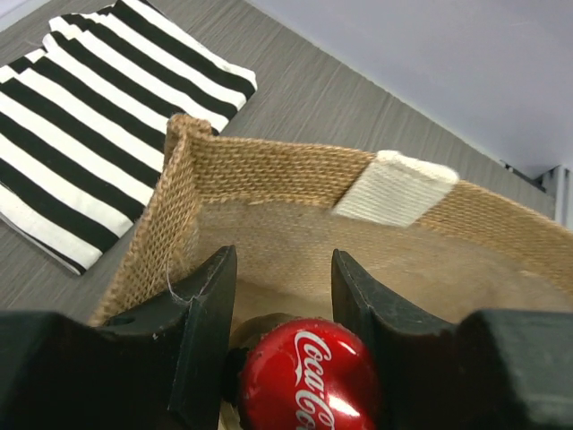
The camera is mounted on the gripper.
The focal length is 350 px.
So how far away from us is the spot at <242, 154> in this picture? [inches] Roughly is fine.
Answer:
5
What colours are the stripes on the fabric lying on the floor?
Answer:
Black and white
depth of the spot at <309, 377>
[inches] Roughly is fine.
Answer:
3
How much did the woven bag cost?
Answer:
I can't tell what the bag cost from a photo.
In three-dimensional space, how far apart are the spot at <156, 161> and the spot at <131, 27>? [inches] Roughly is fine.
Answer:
7
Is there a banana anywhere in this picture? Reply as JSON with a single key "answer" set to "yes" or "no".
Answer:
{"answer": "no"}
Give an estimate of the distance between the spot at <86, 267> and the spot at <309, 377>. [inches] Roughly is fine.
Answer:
11
